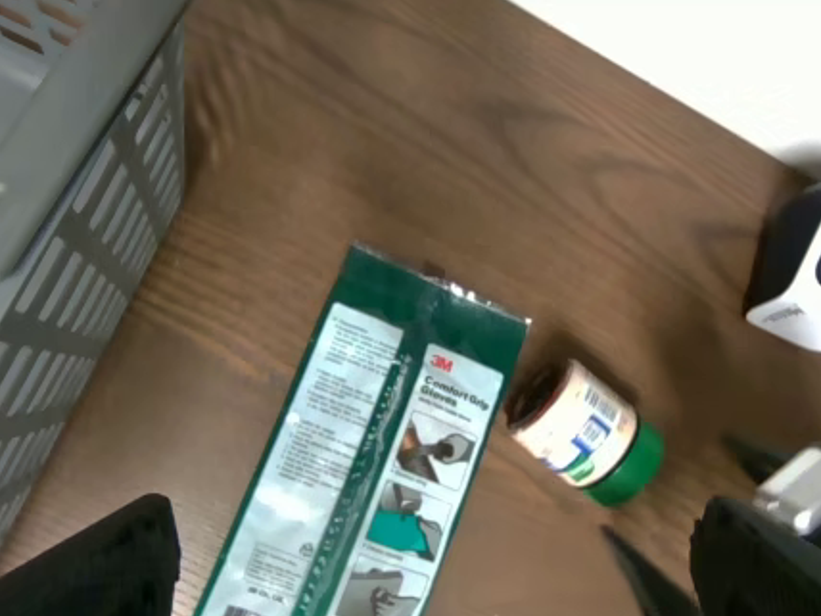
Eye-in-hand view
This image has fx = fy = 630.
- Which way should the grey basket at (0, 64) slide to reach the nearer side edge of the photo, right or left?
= left
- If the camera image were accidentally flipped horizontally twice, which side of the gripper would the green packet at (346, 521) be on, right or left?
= left
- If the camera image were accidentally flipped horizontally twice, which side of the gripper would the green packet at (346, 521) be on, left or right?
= left
